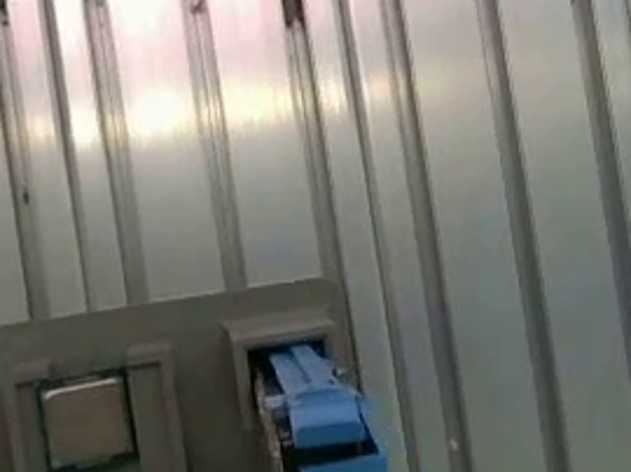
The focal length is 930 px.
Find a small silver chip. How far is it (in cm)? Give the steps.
Location: (87, 428)
Edge pixels: (80, 382), (93, 463)
Size in pixels = sqrt((93 - 80)**2 + (463 - 382)**2) = 82 px
Physical size ~ 3.1 cm
Depth = focal length * physical size / size in pixels = 930 * 3.1 / 82 = 35.2 cm
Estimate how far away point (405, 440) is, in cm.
37.9
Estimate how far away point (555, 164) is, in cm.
38.5
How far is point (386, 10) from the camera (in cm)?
39.0
